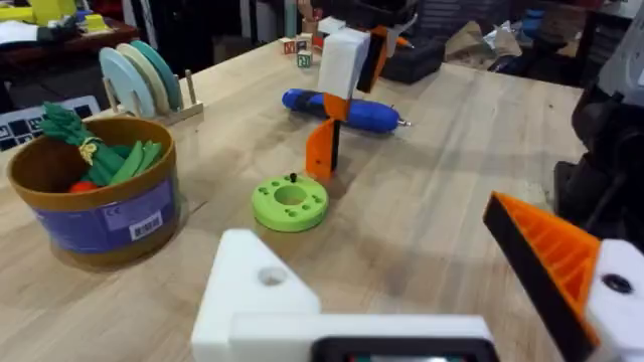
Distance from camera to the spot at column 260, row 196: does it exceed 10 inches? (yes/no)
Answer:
Yes.
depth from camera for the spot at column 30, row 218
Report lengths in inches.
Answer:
16.0 inches.
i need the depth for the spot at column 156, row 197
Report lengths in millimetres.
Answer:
344 millimetres.
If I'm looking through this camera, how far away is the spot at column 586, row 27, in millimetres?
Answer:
1427 millimetres.
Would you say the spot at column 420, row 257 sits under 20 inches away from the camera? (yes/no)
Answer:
Yes.
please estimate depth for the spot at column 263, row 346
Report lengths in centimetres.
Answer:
11.9 centimetres.
